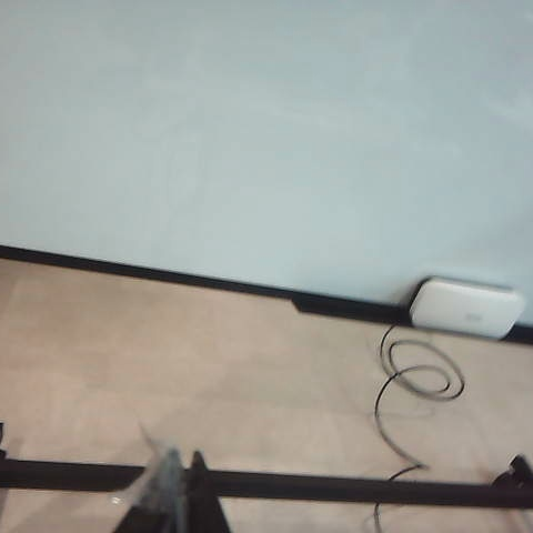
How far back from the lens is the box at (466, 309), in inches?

22.8 inches

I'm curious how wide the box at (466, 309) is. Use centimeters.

6.2 centimeters

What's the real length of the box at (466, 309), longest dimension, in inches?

5.3 inches

